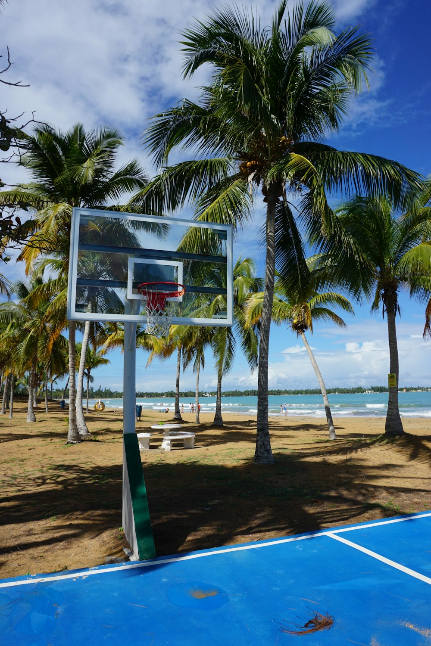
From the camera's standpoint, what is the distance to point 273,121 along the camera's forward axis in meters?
9.73

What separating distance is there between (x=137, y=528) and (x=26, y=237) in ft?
11.9

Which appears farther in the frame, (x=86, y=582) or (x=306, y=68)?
(x=306, y=68)

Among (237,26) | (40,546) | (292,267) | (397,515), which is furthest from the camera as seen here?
(292,267)

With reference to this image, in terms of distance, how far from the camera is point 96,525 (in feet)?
19.9

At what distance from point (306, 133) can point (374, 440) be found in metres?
8.68

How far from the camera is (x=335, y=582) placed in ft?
14.3

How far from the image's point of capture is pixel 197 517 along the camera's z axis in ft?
21.1

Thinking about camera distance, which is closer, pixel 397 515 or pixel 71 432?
pixel 397 515

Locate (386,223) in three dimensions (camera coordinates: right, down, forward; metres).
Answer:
(5.07, -2.95, 12.64)

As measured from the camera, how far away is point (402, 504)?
23.3ft

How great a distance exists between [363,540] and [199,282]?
189 inches

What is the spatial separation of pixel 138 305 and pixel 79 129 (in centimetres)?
1043

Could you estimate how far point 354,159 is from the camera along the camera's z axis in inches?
389

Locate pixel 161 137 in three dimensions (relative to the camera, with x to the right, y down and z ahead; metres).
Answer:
(-1.36, -4.69, 10.74)

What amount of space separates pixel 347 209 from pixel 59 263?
10.5 meters

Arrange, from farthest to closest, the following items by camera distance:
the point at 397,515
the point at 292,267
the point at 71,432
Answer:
the point at 71,432
the point at 292,267
the point at 397,515

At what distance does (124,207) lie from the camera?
13.9 meters

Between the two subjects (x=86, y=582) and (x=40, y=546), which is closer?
(x=86, y=582)

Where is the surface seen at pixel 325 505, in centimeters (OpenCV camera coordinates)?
(182, 301, 704)

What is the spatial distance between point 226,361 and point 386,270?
33.2 ft

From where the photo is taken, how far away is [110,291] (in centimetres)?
643

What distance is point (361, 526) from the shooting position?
6062 mm
